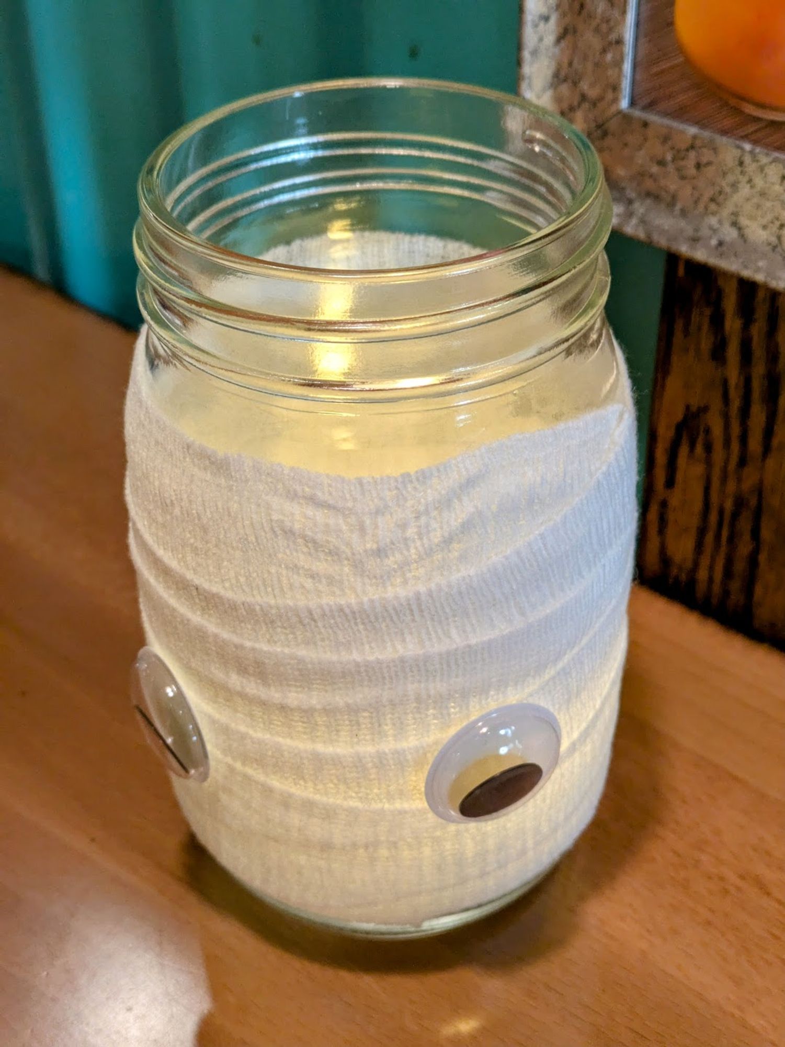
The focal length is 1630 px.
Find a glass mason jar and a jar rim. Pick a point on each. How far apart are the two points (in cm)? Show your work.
Glass mason jar: at (383, 494), depth ≈ 24.3 cm
Jar rim: at (386, 274), depth ≈ 23.9 cm
Gap across the image ≈ 3.2 cm
Depth gap = 24.3 - 23.9 = 0.4 cm
Straight-line distance = √(gap across the image² + depth gap²) = √(3.2² + 0.4²) = 3.2 cm
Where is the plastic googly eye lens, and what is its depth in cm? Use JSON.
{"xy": [168, 717], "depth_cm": 27.8}
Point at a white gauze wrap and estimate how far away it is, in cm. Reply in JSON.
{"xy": [385, 647], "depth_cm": 25.1}
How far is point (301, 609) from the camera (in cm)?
25.0
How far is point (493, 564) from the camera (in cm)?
25.0
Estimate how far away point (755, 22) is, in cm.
28.5
